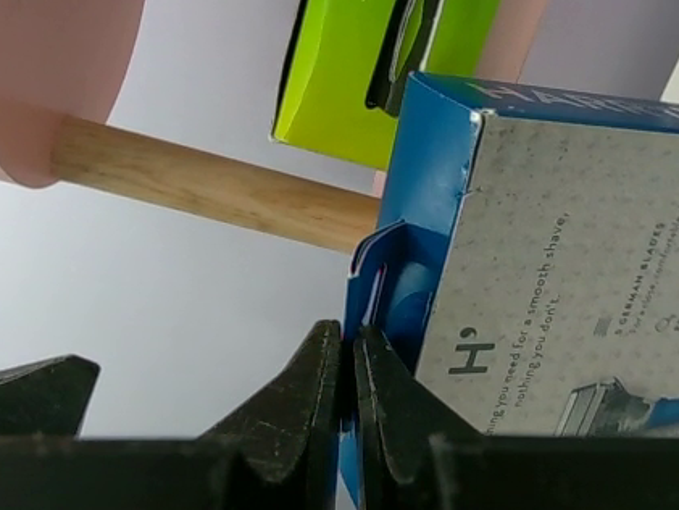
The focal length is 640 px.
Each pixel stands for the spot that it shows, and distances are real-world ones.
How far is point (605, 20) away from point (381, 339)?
0.438 meters

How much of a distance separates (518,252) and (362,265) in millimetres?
33

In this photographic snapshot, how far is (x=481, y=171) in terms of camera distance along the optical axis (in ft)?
0.399

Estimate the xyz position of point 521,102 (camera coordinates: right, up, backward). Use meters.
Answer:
(0.037, 0.031, -0.128)

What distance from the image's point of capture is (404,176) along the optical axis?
0.482ft

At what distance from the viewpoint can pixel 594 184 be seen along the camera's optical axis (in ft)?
0.431

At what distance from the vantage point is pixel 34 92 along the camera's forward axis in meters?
0.249

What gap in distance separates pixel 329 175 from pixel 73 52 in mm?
269

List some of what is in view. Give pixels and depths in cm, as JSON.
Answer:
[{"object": "wooden post", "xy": [208, 184], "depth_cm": 28.6}]

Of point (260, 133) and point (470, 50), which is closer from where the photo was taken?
point (470, 50)

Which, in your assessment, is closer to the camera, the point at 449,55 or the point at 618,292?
the point at 618,292

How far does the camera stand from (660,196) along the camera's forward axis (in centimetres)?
13.7

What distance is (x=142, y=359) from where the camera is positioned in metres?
0.601

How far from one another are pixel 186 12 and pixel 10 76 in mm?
272

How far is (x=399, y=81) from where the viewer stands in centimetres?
18.1

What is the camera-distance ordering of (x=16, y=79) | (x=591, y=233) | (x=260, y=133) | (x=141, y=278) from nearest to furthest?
(x=591, y=233)
(x=16, y=79)
(x=260, y=133)
(x=141, y=278)

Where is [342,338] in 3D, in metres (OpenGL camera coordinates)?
(0.001, -0.018, -0.136)

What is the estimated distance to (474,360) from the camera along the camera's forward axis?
0.145 m
